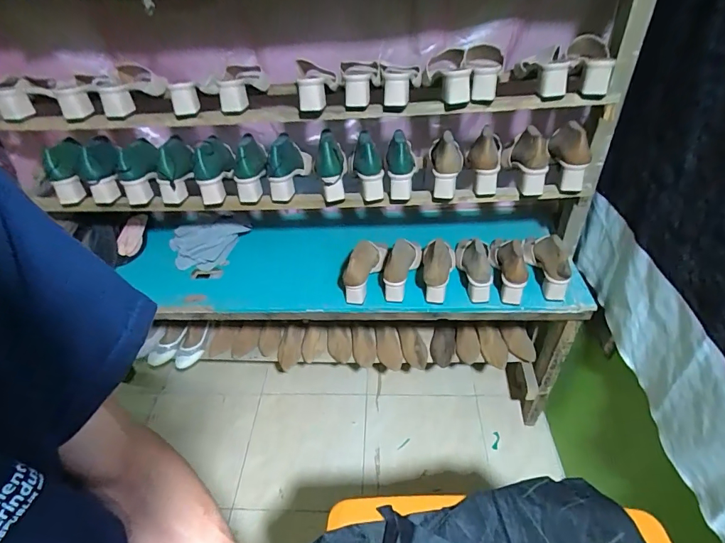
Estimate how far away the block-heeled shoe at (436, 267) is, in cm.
111.9
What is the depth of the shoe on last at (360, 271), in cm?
112.9
